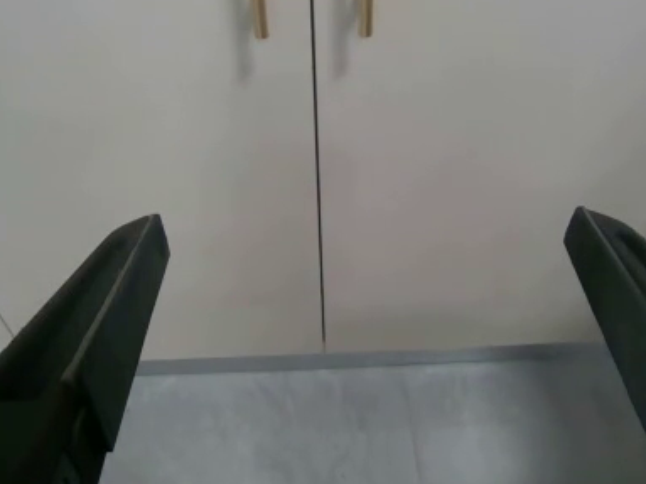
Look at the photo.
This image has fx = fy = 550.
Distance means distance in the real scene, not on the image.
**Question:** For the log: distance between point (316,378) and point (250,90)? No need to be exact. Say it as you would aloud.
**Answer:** Five hundred forty-four millimetres.

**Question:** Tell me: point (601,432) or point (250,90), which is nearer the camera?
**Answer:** Point (250,90).

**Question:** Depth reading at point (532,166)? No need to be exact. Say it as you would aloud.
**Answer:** Five hundred seventy millimetres.

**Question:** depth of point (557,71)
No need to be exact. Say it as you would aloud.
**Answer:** Four hundred ninety-six millimetres.

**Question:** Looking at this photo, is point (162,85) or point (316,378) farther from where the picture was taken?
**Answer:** Point (316,378).

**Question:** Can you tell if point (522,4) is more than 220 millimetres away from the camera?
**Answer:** Yes.

